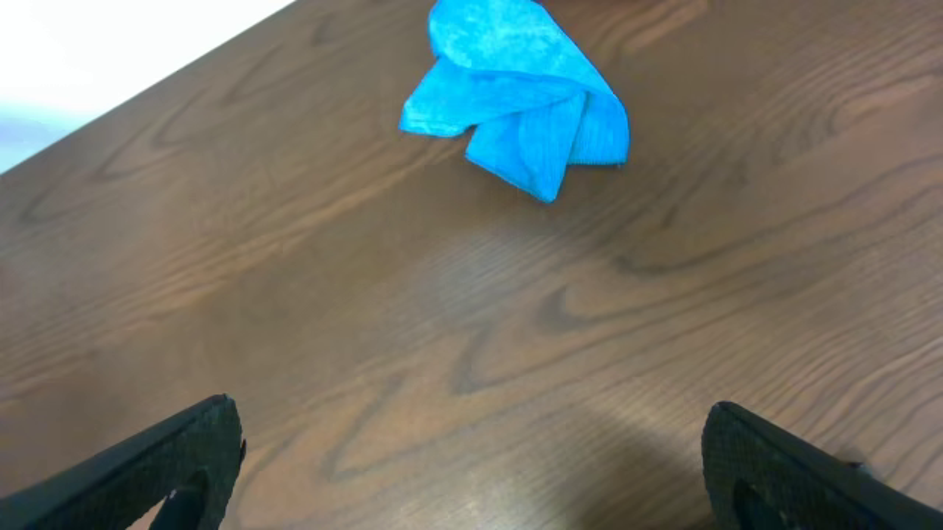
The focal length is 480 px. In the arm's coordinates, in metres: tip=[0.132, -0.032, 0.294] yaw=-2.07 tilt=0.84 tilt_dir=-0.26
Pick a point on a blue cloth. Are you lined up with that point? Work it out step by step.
Blue cloth: pixel (512, 81)
Going straight down, the gripper lands at: (567, 450)
Error right in the image ≈ -0.029 m
Error up in the image ≈ 0.341 m
Image right, in the arm's axes = (cos(yaw), sin(yaw)) = (cos(-2.07), sin(-2.07)) = (-0.479, -0.878)
Image up, in the arm's axes = (-sin(yaw), cos(yaw)) = (0.878, -0.479)
Move = error right × image right + error up × image up = -0.029 × (-0.479, -0.878) + 0.341 × (0.878, -0.479) = (0.313, -0.138) m
Goal = tip + move = (0.132, -0.032) + (0.313, -0.138) = (0.445, -0.170) m
Length of the move = √(0.313² + (-0.138)²) = 0.342 m
Lined up (within 0.02 m)? 0.342 ≥ 0.02, so no
